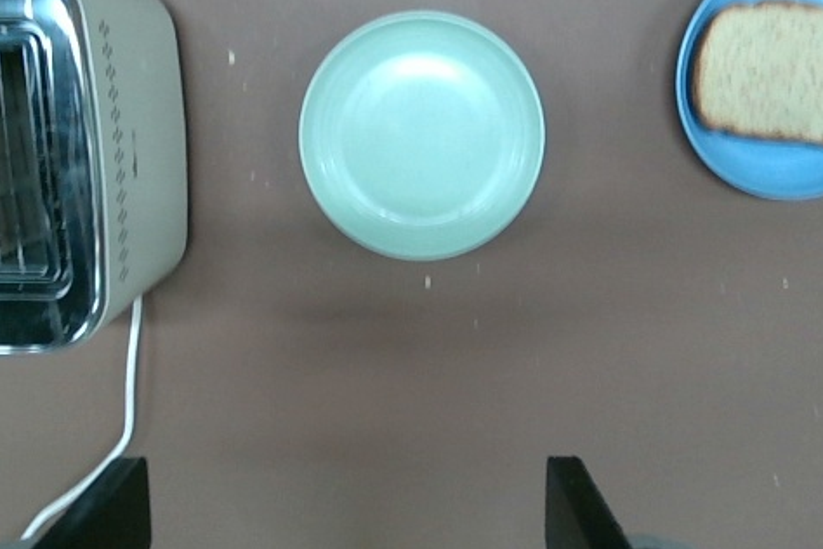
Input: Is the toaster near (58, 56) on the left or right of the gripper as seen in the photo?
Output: Left
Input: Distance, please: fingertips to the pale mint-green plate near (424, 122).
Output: 425 millimeters
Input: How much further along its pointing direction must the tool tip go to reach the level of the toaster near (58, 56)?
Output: 236 millimeters
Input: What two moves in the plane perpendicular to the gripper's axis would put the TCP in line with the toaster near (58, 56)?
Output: Left 185 millimeters, then up 134 millimeters
